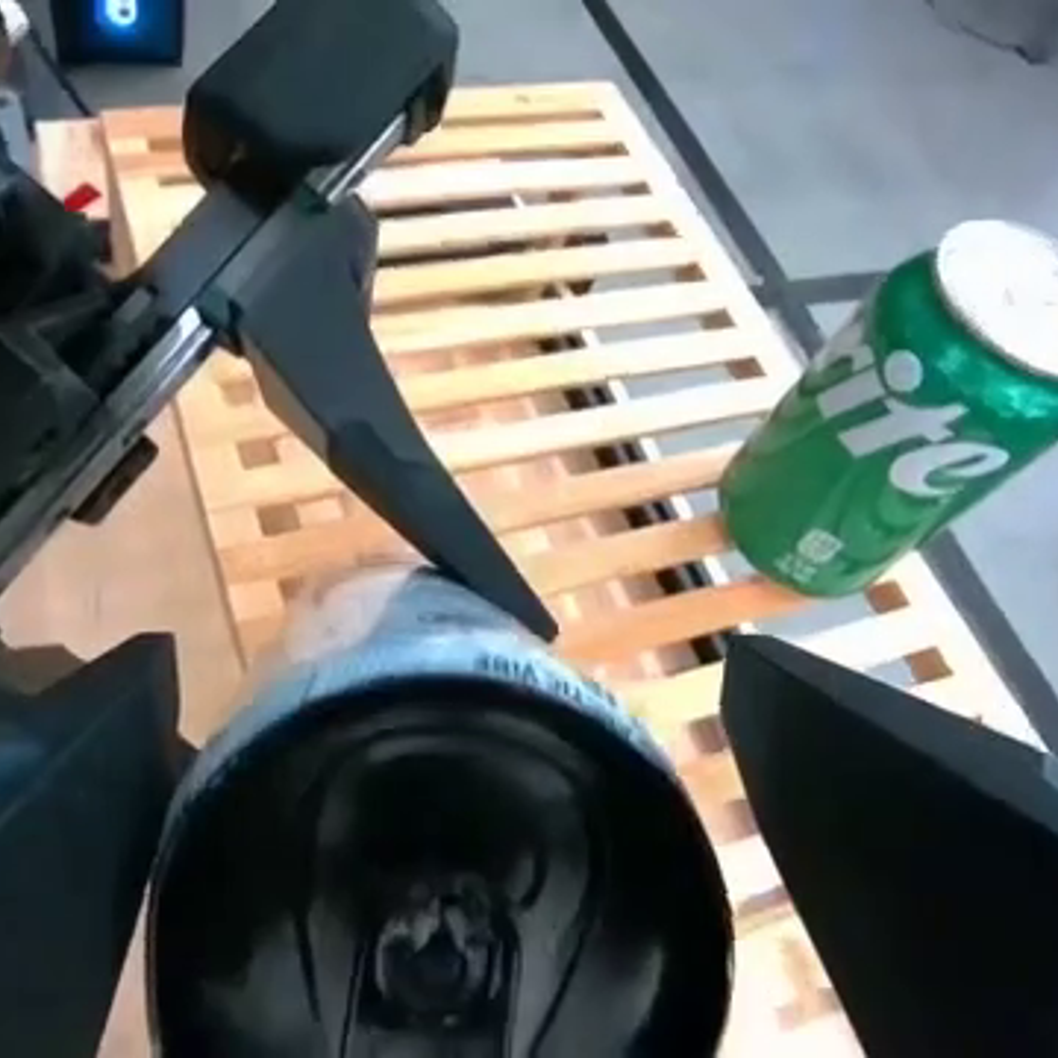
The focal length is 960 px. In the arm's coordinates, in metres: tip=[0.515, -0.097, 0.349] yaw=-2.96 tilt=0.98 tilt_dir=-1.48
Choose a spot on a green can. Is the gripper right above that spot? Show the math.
Green can: pixel (953, 383)
Spot straight below the gripper: (482, 683)
Offset right in the picture ≈ 0.147 m
Offset up in the picture ≈ 0.126 m
Picture right, in the arm's axes = (cos(yaw), sin(yaw)) = (cos(-2.96), sin(-2.96)) = (-0.984, -0.181)
Picture up, in the arm's axes = (-sin(yaw), cos(yaw)) = (0.181, -0.984)
Move = offset right × picture right + offset up × picture up = 0.147 × (-0.984, -0.181) + 0.126 × (0.181, -0.984) = (-0.122, -0.151) m
Target = tip + move = (0.515, -0.097) + (-0.122, -0.151) = (0.393, -0.248) m
Distance to move = √((-0.122)² + (-0.151)²) = 0.194 m
Lined up (within 0.02 m)? 0.194 ≥ 0.02, so no
